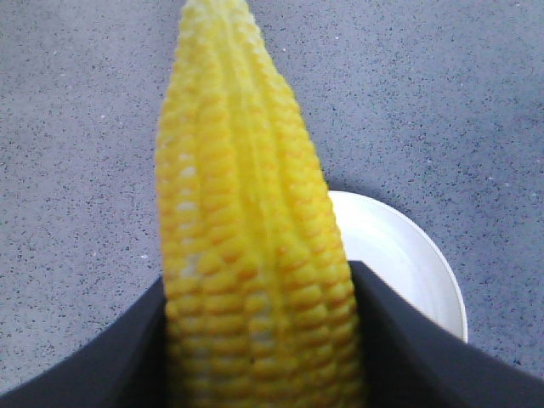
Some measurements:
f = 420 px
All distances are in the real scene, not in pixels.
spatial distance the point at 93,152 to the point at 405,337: 36 centimetres
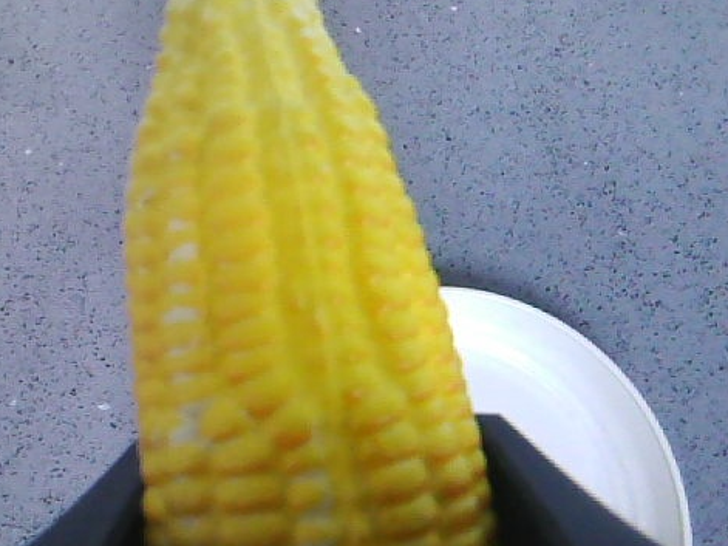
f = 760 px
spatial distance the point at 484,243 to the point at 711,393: 13 centimetres
